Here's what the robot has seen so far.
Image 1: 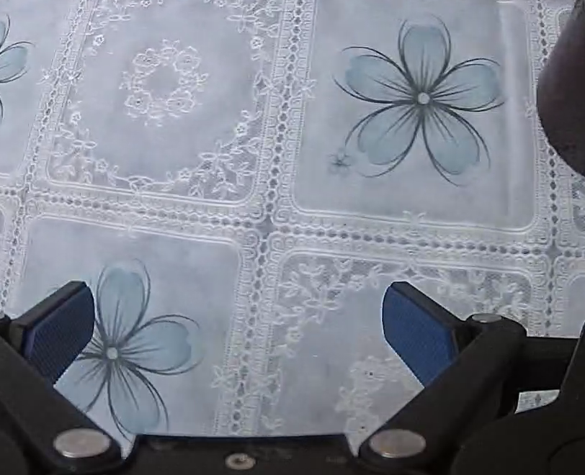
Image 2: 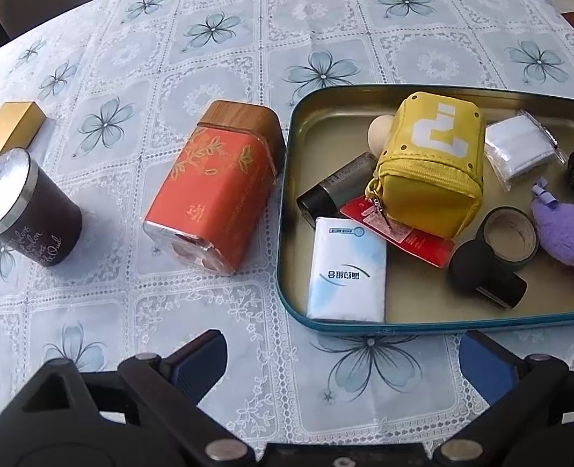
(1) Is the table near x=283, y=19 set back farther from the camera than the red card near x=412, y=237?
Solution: yes
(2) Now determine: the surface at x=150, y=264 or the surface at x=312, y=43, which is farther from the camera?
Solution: the surface at x=312, y=43
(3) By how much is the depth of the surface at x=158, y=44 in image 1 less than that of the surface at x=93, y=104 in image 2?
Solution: 19.0 cm
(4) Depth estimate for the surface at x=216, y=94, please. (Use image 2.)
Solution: 41.3 cm
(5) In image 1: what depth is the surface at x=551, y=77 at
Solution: 20.8 cm
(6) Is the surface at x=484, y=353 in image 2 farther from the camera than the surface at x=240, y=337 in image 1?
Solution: no
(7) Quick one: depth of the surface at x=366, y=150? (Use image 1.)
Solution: 23.9 cm
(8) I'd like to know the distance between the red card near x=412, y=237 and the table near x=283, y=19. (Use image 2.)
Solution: 34.8 cm
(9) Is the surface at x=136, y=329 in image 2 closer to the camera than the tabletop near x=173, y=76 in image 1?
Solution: no
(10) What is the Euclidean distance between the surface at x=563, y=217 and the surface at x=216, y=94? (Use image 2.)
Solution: 35.5 cm
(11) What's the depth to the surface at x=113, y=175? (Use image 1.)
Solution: 25.1 cm
